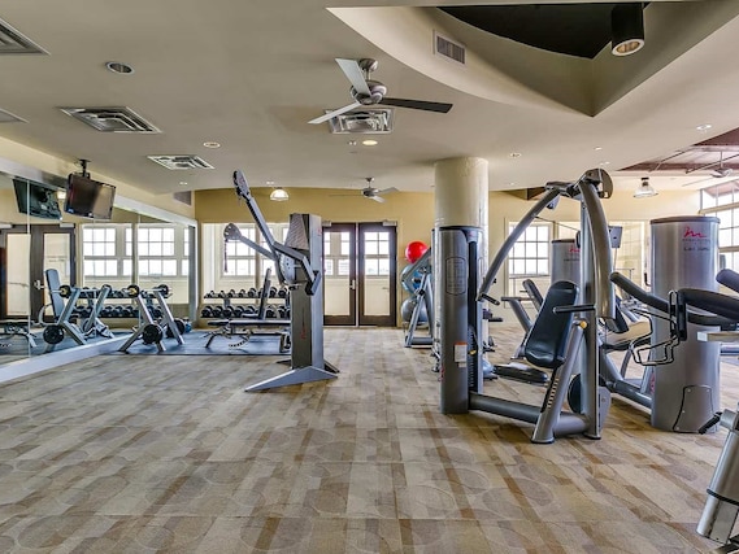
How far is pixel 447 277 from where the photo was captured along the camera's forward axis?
382 cm

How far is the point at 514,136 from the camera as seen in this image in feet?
18.1

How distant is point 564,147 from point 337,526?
550cm

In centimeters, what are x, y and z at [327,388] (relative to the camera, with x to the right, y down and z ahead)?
(-43, 116, 476)

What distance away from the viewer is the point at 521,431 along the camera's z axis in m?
3.40

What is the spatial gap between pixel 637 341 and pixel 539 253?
31.3 feet

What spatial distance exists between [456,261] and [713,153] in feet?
21.0

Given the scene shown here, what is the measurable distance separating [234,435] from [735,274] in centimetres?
306

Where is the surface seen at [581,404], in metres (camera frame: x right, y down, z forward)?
(1.57, 0.94, 3.39)

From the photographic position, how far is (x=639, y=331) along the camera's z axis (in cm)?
461

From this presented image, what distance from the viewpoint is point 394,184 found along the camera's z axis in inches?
336

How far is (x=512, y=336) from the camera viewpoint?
9.14 metres

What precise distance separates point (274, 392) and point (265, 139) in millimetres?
3022

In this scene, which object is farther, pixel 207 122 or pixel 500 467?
pixel 207 122

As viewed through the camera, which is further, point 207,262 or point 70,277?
point 207,262

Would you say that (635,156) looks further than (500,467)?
Yes

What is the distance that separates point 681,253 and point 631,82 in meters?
1.71

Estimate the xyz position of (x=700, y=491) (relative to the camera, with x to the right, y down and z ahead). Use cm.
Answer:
(176, 114, 243)

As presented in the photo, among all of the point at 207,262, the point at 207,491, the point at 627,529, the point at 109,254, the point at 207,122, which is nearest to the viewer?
the point at 627,529

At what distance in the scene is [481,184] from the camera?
664 centimetres

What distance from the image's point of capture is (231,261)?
443 inches

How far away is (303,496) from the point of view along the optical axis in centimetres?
238

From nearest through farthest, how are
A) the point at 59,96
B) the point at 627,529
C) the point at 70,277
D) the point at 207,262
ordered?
the point at 627,529, the point at 59,96, the point at 70,277, the point at 207,262
